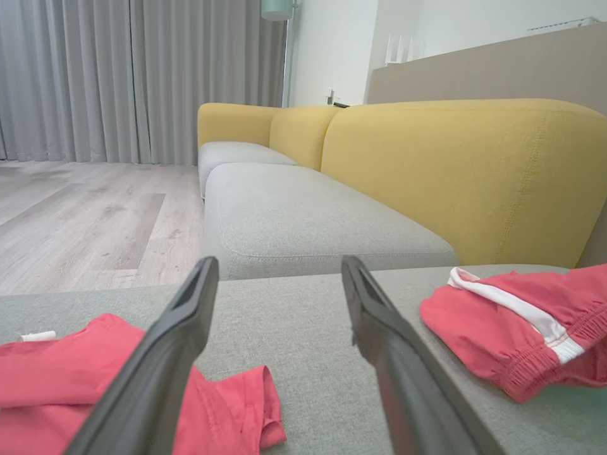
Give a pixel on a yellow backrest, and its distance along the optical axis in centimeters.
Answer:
[473,170], 78.7 centimeters

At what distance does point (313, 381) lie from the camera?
0.244 m

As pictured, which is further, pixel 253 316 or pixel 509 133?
pixel 509 133

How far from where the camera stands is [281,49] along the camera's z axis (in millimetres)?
3361

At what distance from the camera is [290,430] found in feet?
0.663

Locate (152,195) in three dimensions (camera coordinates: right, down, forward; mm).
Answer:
(-1054, -224, 2079)

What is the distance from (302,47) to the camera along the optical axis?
9.381 ft

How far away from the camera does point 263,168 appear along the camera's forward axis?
53.05 inches

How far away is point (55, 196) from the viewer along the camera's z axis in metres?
1.849

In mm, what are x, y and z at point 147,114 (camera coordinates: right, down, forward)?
(-1631, -1183, 3127)

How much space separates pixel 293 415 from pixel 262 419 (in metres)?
0.036

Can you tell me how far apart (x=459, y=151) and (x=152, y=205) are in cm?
171.4

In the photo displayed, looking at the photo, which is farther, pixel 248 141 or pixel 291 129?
pixel 248 141

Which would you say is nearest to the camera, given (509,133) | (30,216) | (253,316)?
(253,316)

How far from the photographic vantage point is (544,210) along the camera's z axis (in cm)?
70.9

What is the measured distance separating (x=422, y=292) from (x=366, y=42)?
1838mm

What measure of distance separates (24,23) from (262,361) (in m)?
3.918

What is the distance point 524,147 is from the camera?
691 mm
